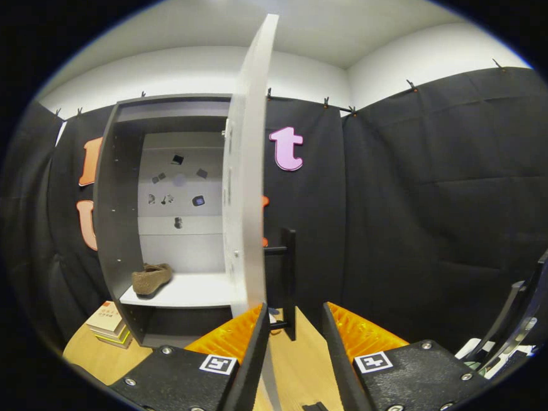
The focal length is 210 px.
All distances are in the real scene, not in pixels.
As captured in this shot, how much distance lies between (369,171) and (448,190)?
0.418 m

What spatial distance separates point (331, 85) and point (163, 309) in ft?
5.438

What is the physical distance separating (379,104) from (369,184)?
498 millimetres

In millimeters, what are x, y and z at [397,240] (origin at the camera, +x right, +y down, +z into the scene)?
(521, 162, 752)

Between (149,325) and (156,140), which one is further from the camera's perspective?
(156,140)

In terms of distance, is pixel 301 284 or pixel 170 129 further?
pixel 301 284

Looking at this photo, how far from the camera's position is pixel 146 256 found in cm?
62.9

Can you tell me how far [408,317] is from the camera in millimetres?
617

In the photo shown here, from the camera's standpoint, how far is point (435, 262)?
573 millimetres

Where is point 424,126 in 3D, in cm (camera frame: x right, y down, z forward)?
(60.9, -39.9, 62.7)

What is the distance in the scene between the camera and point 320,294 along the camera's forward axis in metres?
0.940

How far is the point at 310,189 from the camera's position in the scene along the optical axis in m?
0.966

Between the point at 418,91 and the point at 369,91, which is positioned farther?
the point at 369,91

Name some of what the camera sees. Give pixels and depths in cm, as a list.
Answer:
- table (294, 369): 39.6 cm
- open cabinet (118, 193): 46.2 cm

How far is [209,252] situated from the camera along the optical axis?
0.705 metres

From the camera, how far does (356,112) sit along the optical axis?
3.251ft

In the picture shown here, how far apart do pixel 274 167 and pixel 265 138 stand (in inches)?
6.78

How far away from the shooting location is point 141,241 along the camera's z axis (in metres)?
0.626
